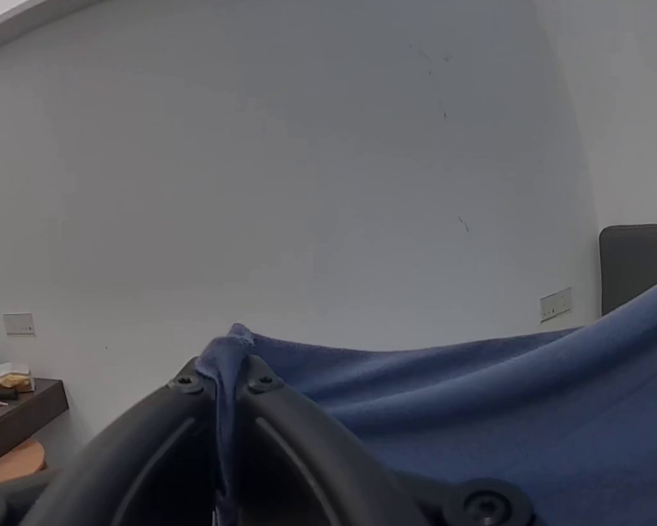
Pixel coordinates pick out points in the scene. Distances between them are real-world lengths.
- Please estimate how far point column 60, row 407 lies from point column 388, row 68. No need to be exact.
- 1850 millimeters
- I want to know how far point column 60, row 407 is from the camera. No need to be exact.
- 1151 millimeters
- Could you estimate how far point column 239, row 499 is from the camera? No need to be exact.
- 95 millimeters
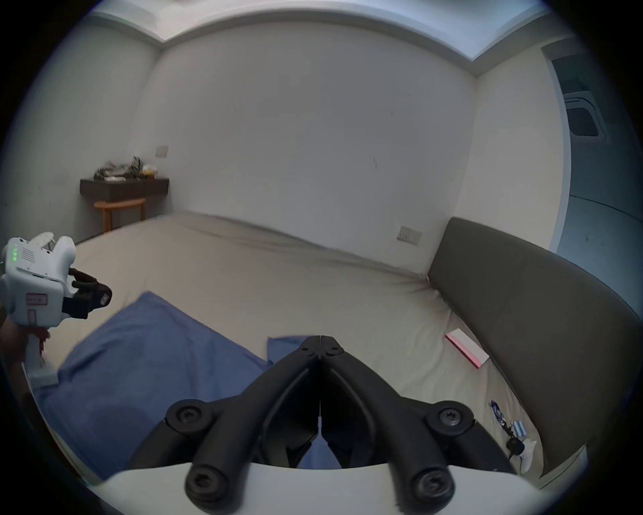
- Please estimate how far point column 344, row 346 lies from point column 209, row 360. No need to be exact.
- 355 millimeters
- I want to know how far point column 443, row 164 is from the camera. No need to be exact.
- 1066 millimeters
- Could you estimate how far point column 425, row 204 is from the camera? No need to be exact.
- 1174 millimeters
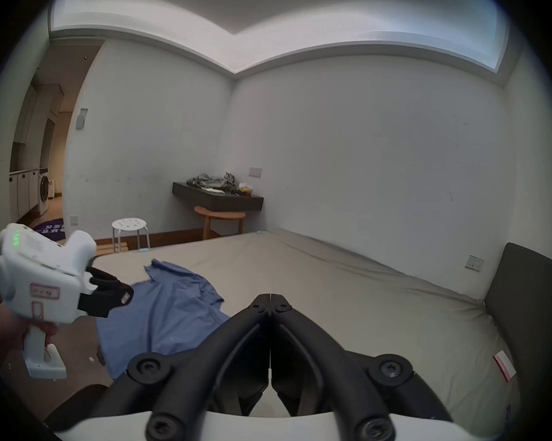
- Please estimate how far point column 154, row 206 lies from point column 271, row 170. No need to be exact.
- 1439 millimeters
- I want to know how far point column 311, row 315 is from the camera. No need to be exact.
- 573 millimeters
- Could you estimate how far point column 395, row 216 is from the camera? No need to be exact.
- 1109 millimeters
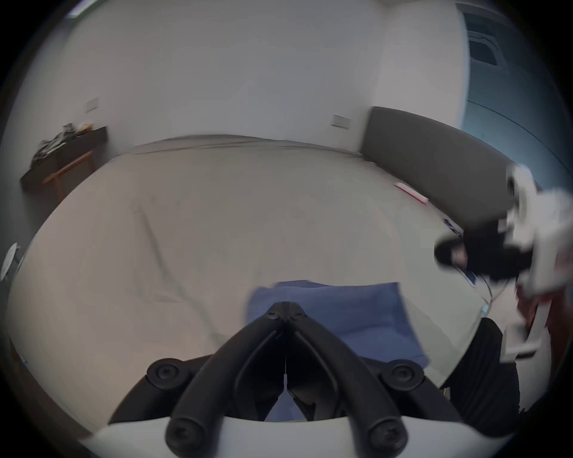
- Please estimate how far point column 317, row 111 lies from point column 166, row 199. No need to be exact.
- 1291 millimeters
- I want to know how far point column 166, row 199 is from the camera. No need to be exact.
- 389 millimeters
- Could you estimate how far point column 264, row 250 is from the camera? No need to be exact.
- 313 millimeters
